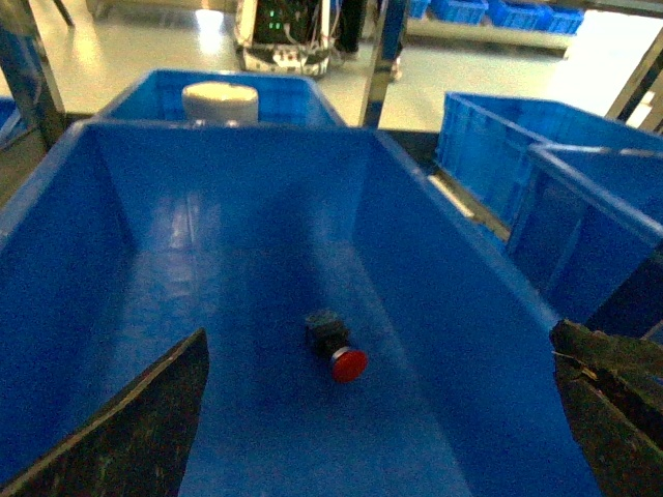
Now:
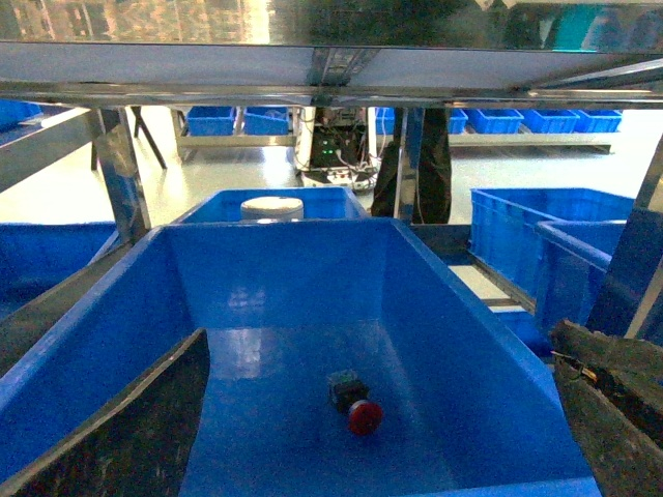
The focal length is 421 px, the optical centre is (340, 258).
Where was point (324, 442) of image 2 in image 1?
[302, 391]
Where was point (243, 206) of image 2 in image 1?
[185, 93]
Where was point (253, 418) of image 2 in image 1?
[219, 364]
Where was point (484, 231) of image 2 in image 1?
[455, 142]
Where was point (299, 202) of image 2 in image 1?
[254, 93]
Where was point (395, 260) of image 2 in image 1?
[378, 182]
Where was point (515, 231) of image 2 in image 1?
[493, 147]
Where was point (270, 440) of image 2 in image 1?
[242, 390]
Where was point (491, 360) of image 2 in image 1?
[519, 333]
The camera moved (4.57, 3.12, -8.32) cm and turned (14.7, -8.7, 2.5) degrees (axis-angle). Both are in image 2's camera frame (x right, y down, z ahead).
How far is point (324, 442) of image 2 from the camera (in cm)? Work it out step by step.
Same point in image 1: (302, 391)
Lens distortion: small
Corrected for the turn = (302, 391) rotated by (-14.7, 8.7, -2.5) degrees = (375, 524)
Parallax in y = 524 − 442 = 82 px
Pixels from centre = 524 − 258 = 266 px
Depth = (focal length × move down − pixels from centre × move ahead) / parallax = (421 × 3.12 − 266 × (-8.32)) / 82 = (1313.52 − (-2213.12)) / 82 = 3526.64 / 82 = 43.0 cm
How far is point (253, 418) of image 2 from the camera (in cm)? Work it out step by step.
Same point in image 1: (219, 364)
Lens distortion: small
Corrected for the turn = (219, 364) rotated by (-14.7, 8.7, -2.5) degrees = (285, 488)
Parallax in y = 488 − 418 = 70 px
Pixels from centre = 488 − 258 = 230 px
Depth = (focal length × move down − pixels from centre × move ahead) / parallax = (421 × 3.12 − 230 × (-8.32)) / 70 = (1313.52 − (-1913.6)) / 70 = 3227.12 / 70 = 46.1 cm
